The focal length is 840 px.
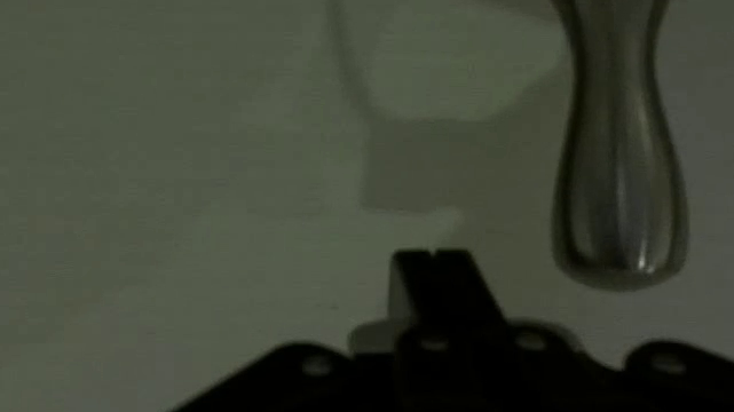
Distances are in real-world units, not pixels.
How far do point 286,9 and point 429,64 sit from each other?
5.8 centimetres

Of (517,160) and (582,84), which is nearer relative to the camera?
(582,84)

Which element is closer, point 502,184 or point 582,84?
point 582,84

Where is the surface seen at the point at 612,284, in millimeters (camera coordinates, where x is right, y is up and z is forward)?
(49, -16, 175)

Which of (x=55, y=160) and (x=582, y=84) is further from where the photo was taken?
(x=55, y=160)

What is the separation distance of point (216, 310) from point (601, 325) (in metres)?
0.14

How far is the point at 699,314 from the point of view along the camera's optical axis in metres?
0.31

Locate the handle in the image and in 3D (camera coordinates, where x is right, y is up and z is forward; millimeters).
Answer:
(620, 143), at (51, 13, 178)

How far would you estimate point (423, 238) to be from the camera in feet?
1.05

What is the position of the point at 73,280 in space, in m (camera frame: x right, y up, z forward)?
(-0.118, -0.030, 0.328)

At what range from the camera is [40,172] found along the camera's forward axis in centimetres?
32.7

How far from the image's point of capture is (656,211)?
0.17m

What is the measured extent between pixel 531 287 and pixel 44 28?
8.44 inches

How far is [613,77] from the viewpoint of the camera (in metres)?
0.18

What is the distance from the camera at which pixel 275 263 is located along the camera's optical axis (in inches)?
12.68

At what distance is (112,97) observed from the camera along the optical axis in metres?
0.33

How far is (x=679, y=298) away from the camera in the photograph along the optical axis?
0.31 m

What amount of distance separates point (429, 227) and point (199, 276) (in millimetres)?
91
